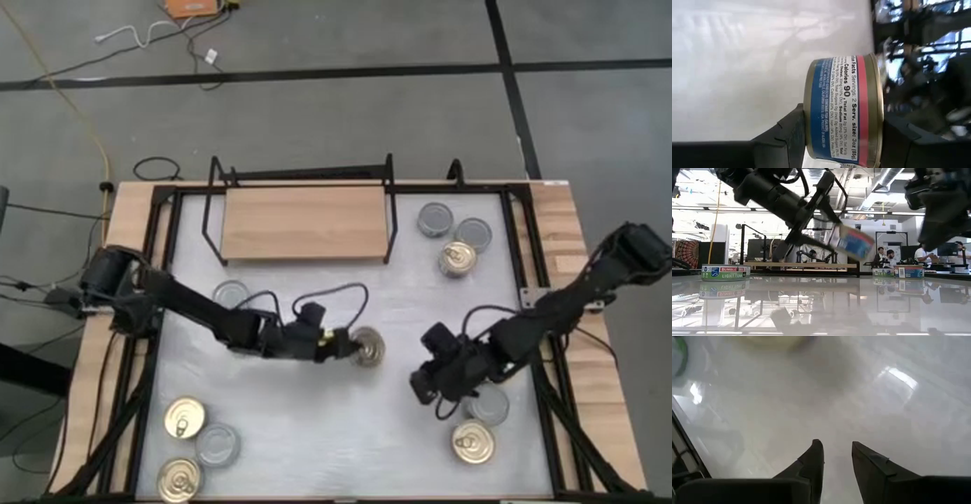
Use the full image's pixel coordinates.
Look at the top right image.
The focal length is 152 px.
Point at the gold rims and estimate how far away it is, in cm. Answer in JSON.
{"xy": [808, 105], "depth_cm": 8.6}
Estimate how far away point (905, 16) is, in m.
0.411
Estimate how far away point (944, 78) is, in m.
0.214
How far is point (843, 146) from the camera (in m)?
0.084
